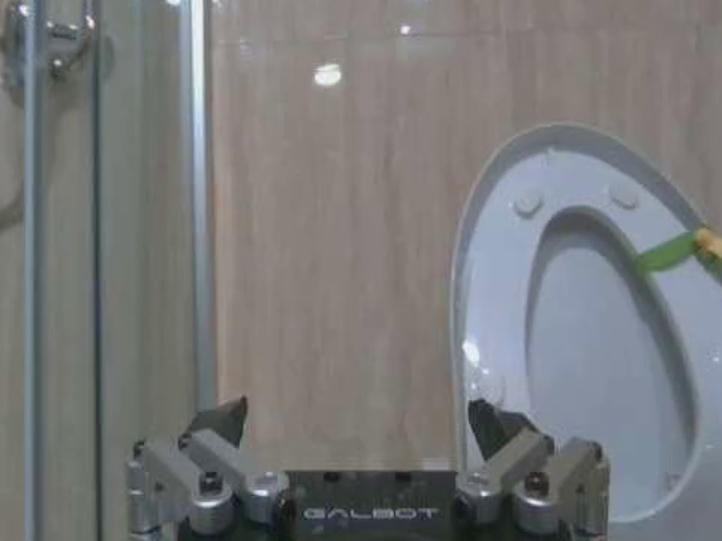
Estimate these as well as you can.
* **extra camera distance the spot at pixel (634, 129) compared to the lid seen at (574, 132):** 260 mm
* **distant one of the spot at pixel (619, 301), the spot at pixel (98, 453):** The spot at pixel (619, 301)
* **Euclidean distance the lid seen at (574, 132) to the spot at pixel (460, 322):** 287 mm
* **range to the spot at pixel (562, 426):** 655 mm
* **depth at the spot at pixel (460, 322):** 648 mm
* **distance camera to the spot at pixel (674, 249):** 650 mm
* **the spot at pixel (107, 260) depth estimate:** 614 mm
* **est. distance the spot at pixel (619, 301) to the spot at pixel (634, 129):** 428 mm
